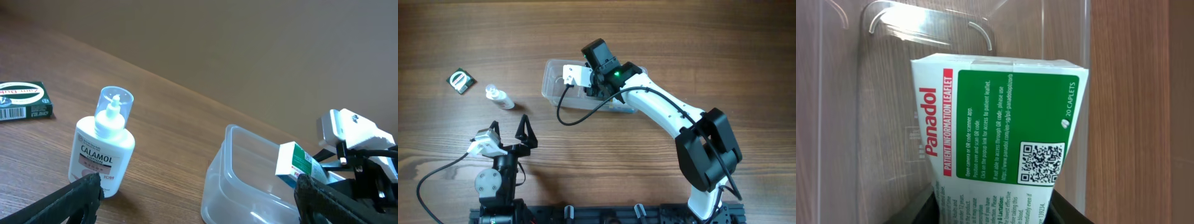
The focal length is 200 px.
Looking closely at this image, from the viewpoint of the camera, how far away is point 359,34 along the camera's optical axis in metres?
0.524

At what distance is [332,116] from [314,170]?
0.325 feet

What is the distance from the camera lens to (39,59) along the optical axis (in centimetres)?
41.3

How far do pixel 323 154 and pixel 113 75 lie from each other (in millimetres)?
465

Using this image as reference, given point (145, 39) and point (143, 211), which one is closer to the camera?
point (143, 211)

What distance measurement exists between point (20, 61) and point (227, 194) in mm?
445

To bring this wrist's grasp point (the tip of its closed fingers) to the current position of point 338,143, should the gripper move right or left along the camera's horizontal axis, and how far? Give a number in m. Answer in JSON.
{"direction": "right", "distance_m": 0.141}

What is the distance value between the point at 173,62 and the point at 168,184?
0.378m

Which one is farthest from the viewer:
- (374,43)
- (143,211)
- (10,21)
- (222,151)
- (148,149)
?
(374,43)

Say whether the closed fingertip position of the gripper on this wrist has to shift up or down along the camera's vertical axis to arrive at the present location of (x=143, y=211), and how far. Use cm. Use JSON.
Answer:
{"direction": "down", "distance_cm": 9.1}

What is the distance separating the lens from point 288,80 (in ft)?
1.955

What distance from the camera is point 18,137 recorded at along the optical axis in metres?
0.259

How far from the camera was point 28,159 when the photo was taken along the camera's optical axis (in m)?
0.242

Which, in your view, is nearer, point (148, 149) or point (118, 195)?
point (118, 195)

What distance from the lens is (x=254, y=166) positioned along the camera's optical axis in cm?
36.2

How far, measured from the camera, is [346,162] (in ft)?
0.678

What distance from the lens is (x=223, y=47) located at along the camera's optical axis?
1.826ft

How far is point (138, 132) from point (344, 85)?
0.602m

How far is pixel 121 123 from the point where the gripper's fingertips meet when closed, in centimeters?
13.0

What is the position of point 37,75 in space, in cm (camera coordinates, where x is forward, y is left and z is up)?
(37.1, 30.1, 6.8)

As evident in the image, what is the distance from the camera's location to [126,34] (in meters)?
0.547

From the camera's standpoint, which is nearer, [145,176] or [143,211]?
[143,211]

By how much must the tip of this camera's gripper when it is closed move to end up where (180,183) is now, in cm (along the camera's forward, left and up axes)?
(21.8, 3.0, -7.6)

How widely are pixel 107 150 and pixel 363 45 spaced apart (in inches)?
26.36

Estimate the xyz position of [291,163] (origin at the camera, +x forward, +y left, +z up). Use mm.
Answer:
(258, -117, -65)

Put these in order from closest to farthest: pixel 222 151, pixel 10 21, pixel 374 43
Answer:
pixel 222 151 → pixel 10 21 → pixel 374 43

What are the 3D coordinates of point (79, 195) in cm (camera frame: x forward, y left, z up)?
(7.9, 4.7, -3.3)
